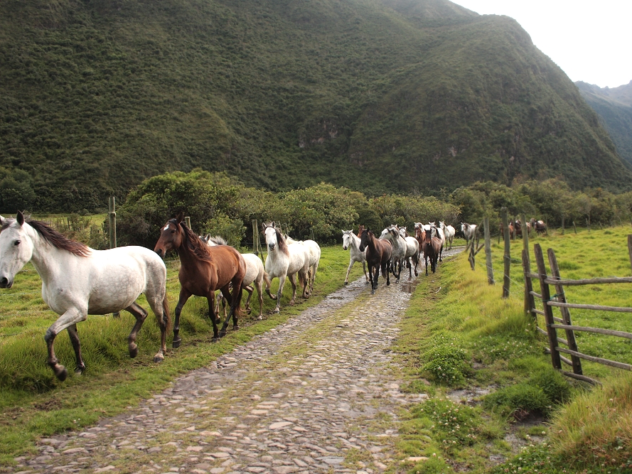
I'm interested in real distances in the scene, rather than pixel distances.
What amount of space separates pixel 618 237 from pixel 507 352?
23.9m

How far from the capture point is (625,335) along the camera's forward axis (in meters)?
4.20

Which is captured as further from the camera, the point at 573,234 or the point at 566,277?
the point at 573,234

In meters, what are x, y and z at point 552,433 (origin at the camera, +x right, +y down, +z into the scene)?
(2.20, 1.83, 3.75)

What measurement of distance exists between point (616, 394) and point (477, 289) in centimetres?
733

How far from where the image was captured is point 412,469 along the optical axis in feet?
11.5

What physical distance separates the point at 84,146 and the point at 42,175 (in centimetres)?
952

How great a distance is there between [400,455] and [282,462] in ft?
3.57

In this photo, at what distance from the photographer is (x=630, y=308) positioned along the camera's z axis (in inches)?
174

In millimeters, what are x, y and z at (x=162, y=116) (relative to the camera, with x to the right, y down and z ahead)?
(-28222, -22139, 76827)

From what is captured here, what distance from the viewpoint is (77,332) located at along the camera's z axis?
21.5ft

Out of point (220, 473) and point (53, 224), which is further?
point (53, 224)

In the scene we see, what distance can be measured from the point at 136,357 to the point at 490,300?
294 inches

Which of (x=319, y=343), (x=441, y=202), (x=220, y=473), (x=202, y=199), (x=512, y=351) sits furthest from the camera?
(x=441, y=202)

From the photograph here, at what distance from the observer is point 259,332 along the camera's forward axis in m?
9.19

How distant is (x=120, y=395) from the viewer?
17.8 ft

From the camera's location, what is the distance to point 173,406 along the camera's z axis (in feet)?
16.9

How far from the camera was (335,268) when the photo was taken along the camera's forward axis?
799 inches

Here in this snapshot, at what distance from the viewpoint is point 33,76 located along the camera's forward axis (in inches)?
3008

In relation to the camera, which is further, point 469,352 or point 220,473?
point 469,352

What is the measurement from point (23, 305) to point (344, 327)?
981 centimetres

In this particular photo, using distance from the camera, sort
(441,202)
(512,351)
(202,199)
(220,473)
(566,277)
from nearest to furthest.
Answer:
(220,473), (512,351), (566,277), (202,199), (441,202)

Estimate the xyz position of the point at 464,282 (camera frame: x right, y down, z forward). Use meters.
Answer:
(4.73, 1.45, 12.88)
